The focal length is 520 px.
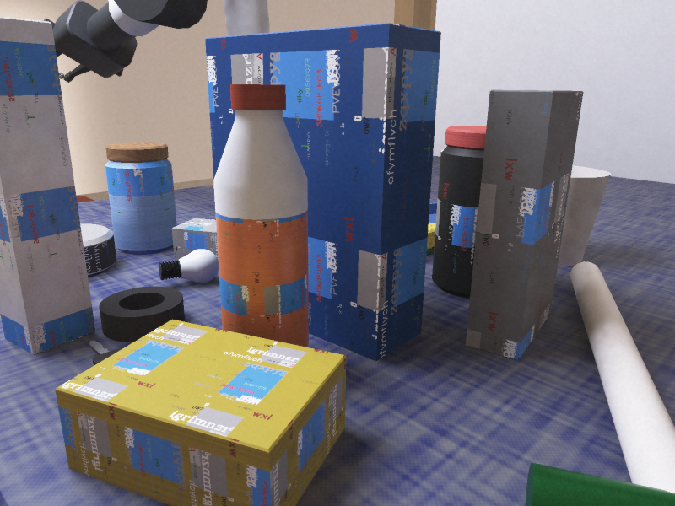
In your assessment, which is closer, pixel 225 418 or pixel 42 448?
pixel 225 418

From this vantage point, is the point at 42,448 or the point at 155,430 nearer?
the point at 155,430

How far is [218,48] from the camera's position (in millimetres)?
371

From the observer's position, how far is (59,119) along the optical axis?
32.7cm

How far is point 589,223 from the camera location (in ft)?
1.69

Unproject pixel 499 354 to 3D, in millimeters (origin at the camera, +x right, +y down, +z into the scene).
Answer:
(108, 68, 349)

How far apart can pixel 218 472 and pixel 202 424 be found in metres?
0.02

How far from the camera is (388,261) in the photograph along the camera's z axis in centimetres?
32.5

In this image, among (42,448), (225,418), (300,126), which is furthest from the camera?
(300,126)

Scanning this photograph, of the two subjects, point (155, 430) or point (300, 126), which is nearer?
point (155, 430)

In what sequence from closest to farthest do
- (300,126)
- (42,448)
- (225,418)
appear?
(225,418) < (42,448) < (300,126)

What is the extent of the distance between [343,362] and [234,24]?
0.56m

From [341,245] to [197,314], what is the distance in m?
0.14

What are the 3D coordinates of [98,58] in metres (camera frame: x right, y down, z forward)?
(-0.321, -0.261, 0.698)

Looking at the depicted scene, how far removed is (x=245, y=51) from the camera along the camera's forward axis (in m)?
0.35

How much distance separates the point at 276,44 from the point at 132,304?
0.22m

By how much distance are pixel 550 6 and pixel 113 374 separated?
118.2cm

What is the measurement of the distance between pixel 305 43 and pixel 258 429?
0.23 m

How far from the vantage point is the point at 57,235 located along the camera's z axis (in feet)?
1.12

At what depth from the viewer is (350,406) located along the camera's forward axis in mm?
292

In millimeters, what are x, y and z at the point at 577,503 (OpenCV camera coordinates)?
(90, 94, 195)

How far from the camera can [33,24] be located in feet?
1.00

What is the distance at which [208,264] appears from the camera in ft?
1.50
